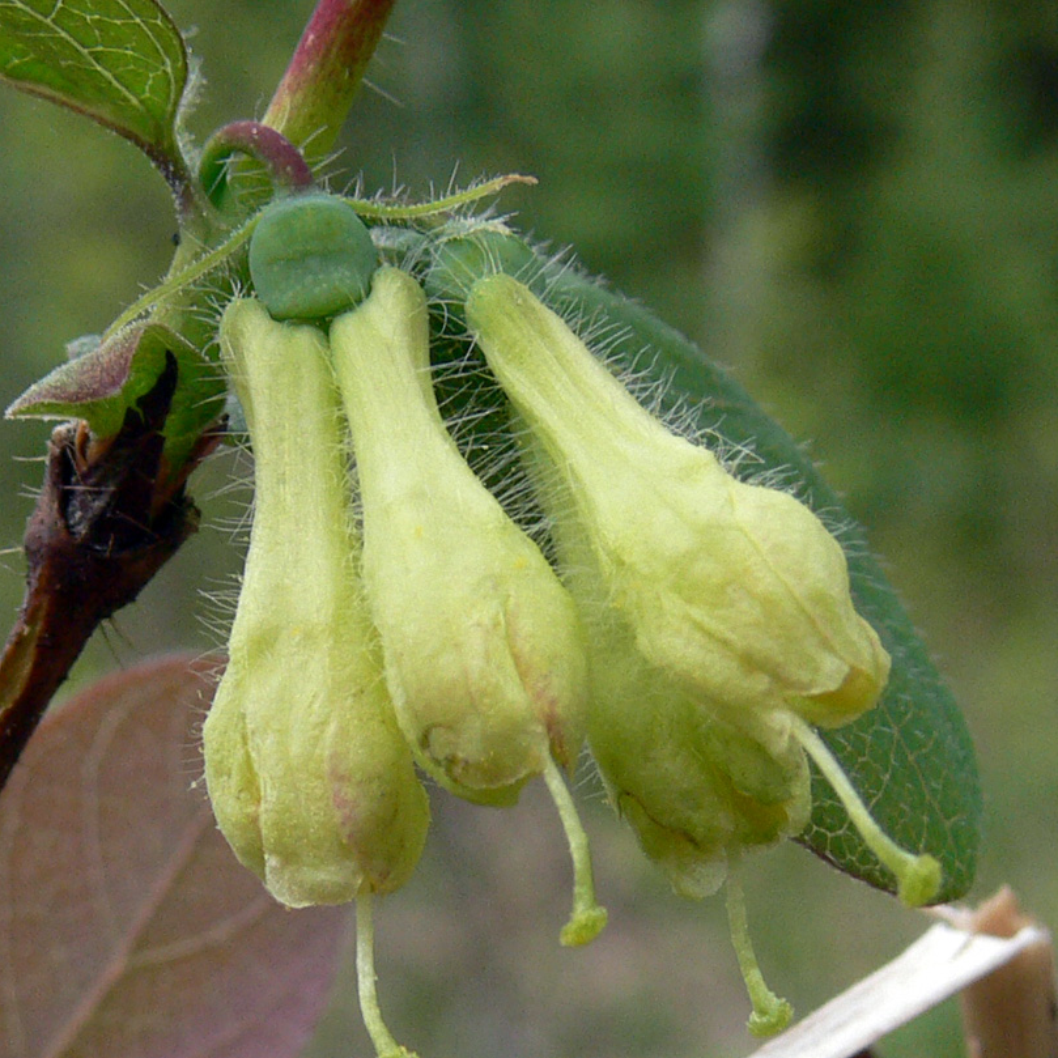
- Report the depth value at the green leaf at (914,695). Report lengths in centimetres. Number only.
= 5.8
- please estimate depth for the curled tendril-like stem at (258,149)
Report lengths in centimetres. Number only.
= 5.4
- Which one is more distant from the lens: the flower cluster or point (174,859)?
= point (174,859)
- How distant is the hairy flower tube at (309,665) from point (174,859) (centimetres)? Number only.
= 2.1
